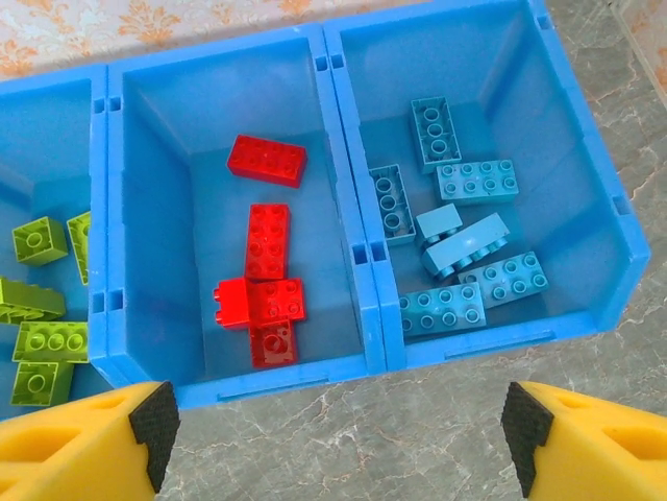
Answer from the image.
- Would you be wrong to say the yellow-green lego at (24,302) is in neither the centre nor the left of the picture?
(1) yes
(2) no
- (1) yes
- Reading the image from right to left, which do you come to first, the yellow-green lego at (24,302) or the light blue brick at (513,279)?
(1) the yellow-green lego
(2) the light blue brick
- (2) the light blue brick
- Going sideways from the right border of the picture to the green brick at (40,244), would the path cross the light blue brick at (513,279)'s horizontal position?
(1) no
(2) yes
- (2) yes
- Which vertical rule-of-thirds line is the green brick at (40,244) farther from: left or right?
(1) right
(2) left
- (1) right
